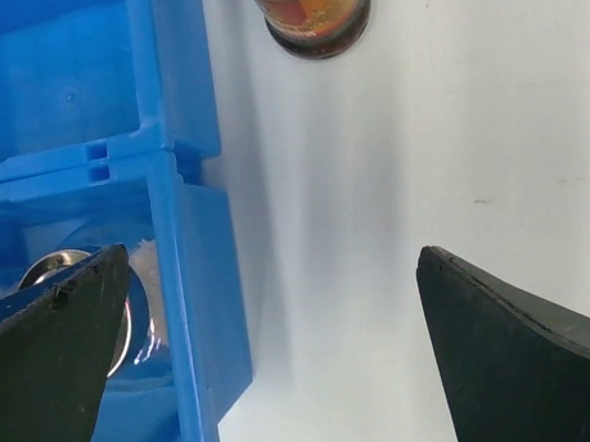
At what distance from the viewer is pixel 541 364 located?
82 millimetres

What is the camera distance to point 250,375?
1.067 ft

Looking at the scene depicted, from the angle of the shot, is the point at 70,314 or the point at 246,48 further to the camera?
the point at 246,48

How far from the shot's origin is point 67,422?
107 mm

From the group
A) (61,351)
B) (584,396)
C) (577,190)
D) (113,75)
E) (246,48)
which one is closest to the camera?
(584,396)

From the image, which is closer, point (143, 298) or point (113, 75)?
point (143, 298)

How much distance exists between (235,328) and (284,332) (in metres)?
0.04

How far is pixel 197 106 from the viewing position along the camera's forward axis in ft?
0.98

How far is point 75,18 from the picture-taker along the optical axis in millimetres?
360

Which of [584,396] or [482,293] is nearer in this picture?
[584,396]

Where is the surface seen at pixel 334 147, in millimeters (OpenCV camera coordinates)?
(25, -47, 320)

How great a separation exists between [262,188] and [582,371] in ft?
0.89

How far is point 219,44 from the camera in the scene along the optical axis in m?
0.34

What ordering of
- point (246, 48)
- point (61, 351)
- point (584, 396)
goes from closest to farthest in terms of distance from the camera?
point (584, 396) < point (61, 351) < point (246, 48)

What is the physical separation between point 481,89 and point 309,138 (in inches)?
4.25

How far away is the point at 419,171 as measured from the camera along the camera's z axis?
30.9 centimetres

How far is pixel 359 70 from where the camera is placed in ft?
1.04

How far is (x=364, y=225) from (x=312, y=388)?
10.9 cm

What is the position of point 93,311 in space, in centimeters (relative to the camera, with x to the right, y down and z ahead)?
(-4.9, 2.2, 12.1)

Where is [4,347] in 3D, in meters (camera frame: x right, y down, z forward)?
(-0.049, 0.021, 0.082)

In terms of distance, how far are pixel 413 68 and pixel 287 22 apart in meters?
0.09

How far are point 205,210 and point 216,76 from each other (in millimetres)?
103

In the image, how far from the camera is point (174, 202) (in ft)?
0.75
